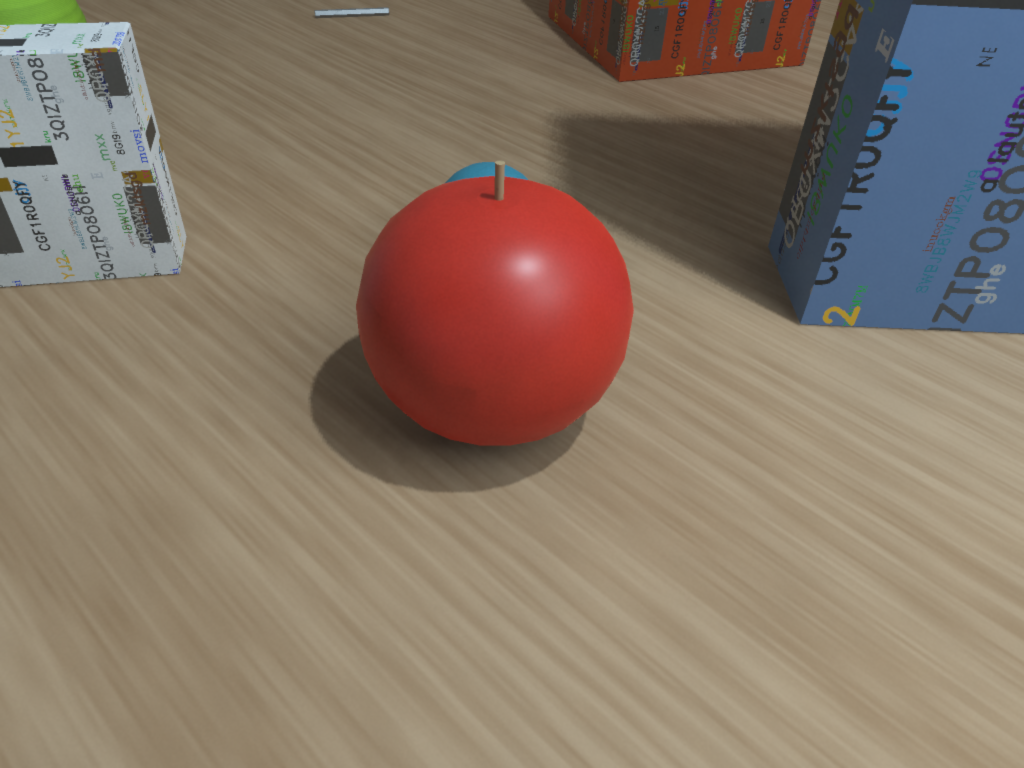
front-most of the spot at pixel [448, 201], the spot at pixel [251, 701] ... The spot at pixel [251, 701]
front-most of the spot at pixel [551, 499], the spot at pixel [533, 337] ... The spot at pixel [533, 337]
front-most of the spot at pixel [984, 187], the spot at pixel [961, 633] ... The spot at pixel [961, 633]
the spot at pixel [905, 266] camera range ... 11.2 in
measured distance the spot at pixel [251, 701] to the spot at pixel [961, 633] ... 6.9 in
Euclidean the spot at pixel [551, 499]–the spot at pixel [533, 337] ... 2.2 in
